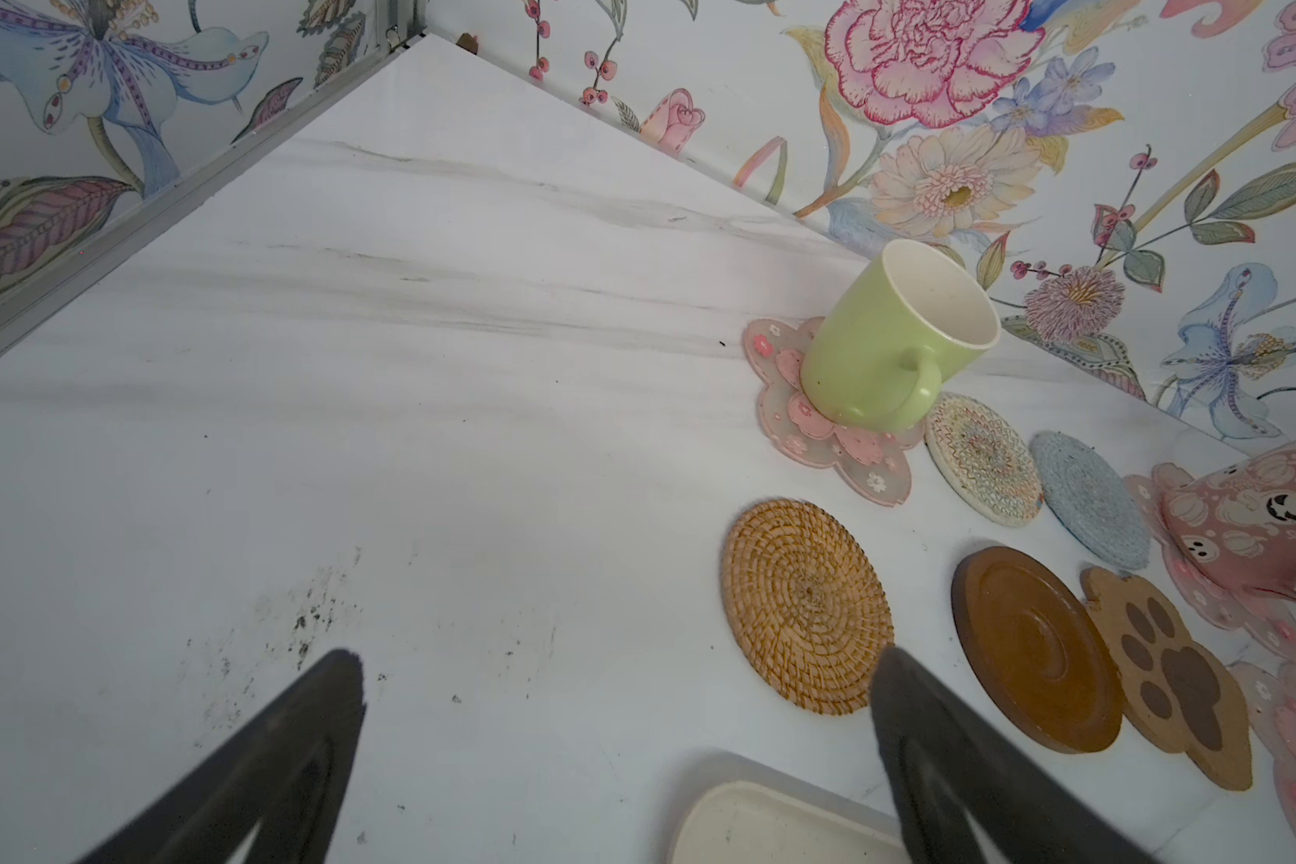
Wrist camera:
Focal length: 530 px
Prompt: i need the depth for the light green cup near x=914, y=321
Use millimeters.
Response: 293

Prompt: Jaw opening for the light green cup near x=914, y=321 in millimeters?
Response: 77

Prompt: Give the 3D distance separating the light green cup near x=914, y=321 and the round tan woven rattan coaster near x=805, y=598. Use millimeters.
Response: 156

